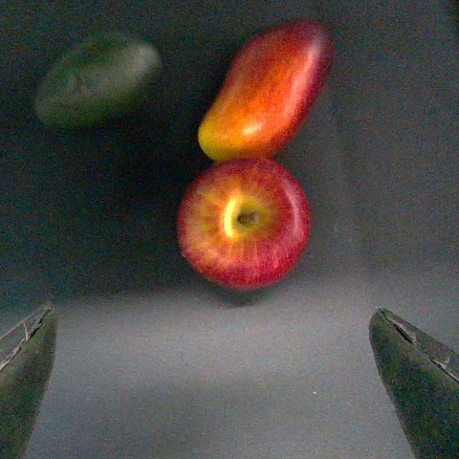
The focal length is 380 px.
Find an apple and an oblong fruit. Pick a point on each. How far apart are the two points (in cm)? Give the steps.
Apple: at (244, 223), depth ~ 20.7 cm
Oblong fruit: at (268, 91), depth ~ 23.8 cm
Offset in the image plane ~ 8.6 cm
Depth offset = 23.8 - 20.7 = 3.1 cm
Distance = sqrt(offset in the image plane**2 + depth offset**2) = sqrt(8.6**2 + 3.1**2) = 9.1 cm
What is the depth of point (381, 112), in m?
0.283
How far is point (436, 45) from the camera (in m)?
0.293
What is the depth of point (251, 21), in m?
0.305
